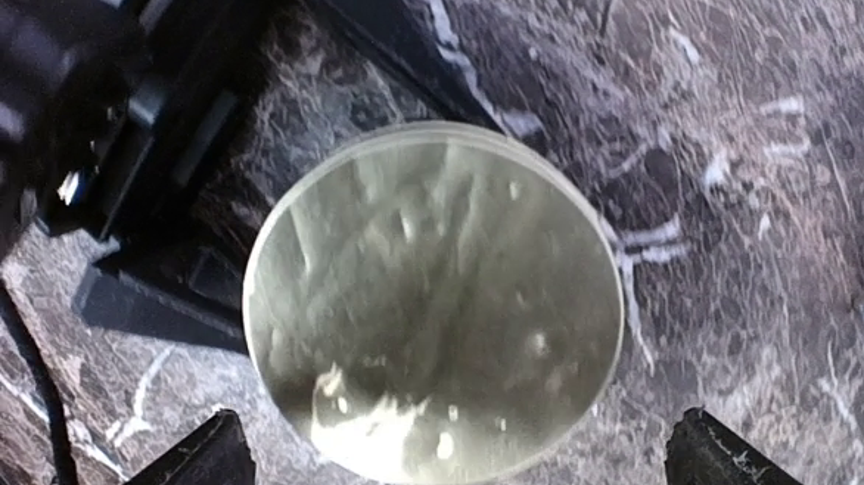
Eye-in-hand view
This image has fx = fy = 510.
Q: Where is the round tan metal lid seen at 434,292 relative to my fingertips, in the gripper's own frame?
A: 0.5 cm to the left / 2.5 cm up / 2.0 cm forward
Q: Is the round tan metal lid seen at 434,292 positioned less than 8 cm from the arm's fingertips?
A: Yep
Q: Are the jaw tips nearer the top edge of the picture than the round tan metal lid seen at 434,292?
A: Nope
